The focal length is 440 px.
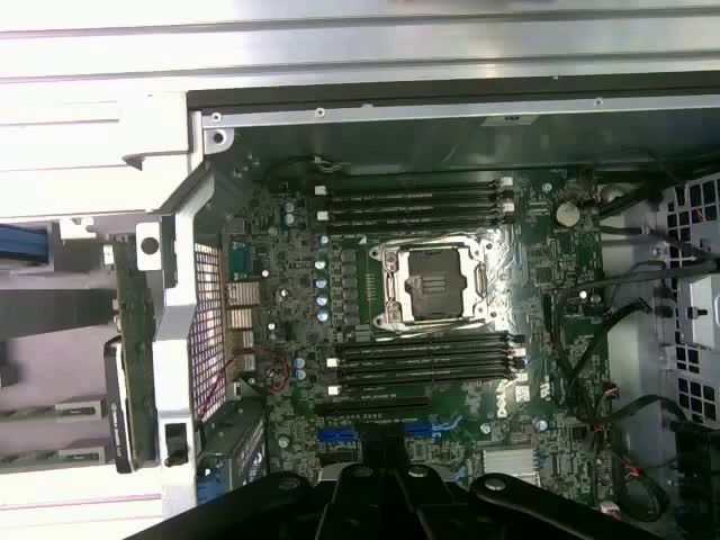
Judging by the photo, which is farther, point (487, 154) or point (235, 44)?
point (235, 44)

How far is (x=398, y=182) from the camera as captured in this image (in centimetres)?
36.0

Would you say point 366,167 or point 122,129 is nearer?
point 122,129

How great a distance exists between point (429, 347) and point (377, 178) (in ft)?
0.469

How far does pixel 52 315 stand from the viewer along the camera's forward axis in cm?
30.0

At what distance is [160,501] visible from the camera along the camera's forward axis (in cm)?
37.1

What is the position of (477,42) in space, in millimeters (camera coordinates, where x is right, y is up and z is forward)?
(104, 204, 385)

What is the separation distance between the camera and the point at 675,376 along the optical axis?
0.363 m

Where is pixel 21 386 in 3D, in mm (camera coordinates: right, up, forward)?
(-279, -92, 362)

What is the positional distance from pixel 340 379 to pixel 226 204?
16.3cm

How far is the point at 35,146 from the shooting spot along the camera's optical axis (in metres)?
0.378

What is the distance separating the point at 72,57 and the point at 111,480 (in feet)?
1.196

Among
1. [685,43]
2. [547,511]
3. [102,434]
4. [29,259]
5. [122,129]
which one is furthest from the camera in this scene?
[685,43]

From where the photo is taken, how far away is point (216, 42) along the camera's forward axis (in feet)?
1.259

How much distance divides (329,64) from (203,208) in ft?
0.722

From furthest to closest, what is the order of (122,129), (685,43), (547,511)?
(685,43) → (122,129) → (547,511)

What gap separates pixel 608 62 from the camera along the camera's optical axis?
15.11 inches

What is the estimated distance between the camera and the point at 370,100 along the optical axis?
0.213 m

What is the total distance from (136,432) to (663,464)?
0.412 m

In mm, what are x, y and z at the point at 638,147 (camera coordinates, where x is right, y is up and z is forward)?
(201, 92, 316)

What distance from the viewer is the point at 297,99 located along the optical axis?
0.694ft

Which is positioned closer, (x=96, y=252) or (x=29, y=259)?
(x=29, y=259)

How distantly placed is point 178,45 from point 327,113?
0.253m
